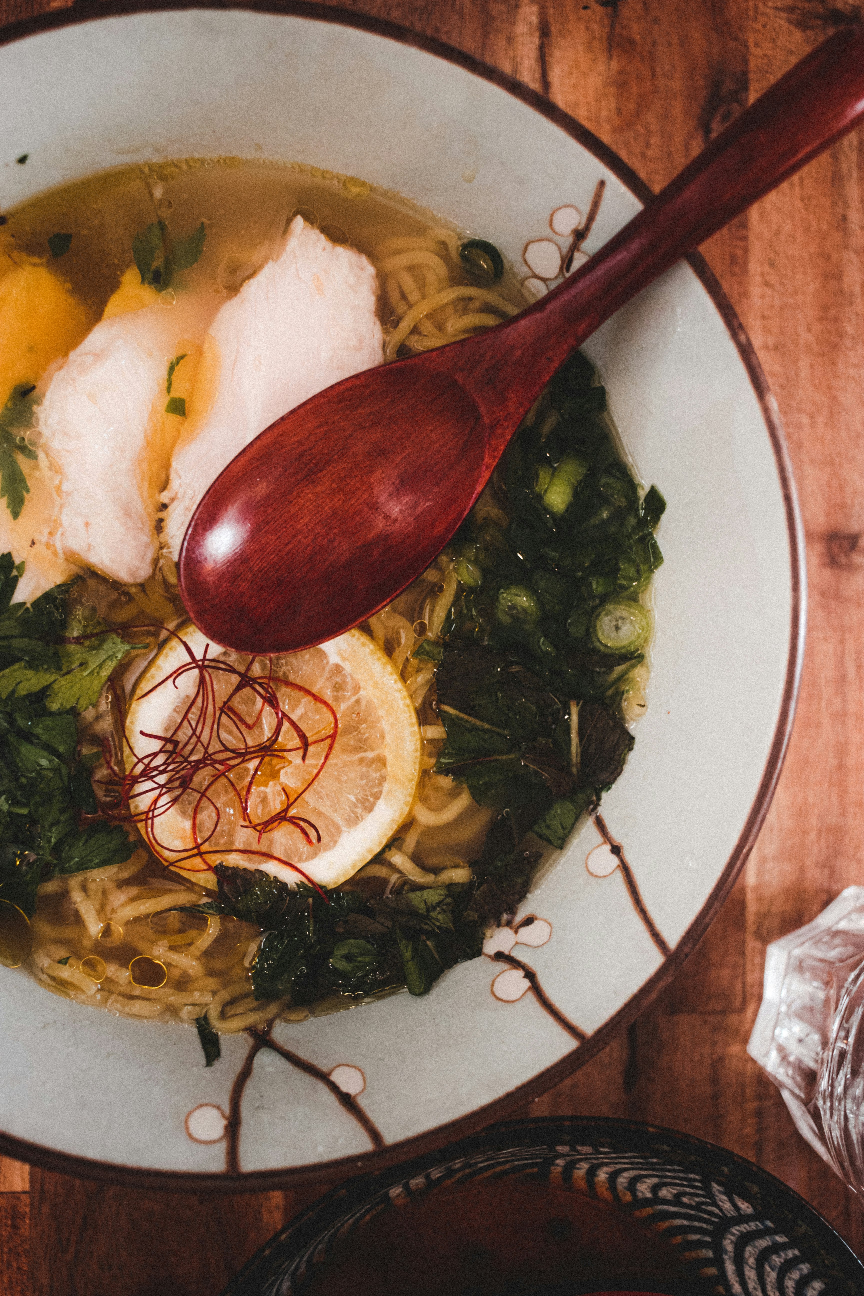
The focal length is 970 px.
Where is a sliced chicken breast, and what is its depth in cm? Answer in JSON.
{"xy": [272, 357], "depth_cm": 19.6}
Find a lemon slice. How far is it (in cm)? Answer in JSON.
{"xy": [271, 756], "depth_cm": 19.6}
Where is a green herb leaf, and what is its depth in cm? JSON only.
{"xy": [86, 671], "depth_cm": 19.3}
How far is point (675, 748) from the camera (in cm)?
18.6
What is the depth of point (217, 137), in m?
0.191
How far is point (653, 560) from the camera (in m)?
0.191
